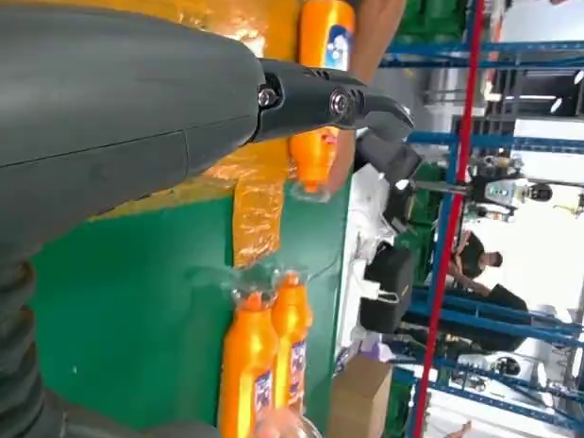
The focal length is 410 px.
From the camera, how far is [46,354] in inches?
13.06

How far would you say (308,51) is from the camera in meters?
0.572

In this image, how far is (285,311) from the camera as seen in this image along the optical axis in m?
0.607

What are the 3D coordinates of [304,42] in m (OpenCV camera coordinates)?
(0.018, -0.250, 0.576)

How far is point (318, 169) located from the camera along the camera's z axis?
1.988 feet

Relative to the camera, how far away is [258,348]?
518mm

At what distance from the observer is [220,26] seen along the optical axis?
1.521 ft

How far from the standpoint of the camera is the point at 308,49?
0.572m

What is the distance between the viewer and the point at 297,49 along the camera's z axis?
599mm

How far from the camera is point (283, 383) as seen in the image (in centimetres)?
60.2
